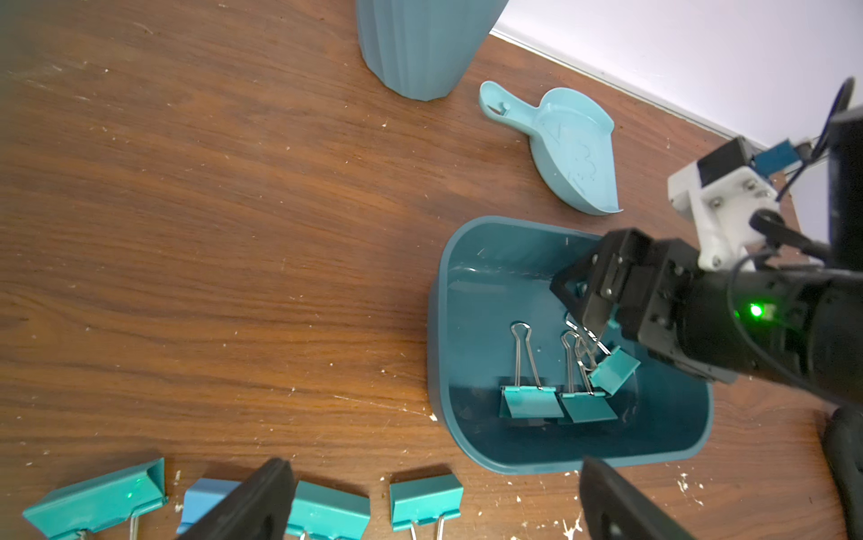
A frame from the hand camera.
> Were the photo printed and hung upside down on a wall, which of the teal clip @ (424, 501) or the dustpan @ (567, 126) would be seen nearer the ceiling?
The teal clip.
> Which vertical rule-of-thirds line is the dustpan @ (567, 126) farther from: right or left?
Left.
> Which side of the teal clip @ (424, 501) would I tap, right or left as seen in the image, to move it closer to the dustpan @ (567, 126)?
Left.
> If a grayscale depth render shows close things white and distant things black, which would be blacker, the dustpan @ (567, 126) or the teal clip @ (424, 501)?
The dustpan.
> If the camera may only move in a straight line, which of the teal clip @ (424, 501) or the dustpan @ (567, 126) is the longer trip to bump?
The dustpan.
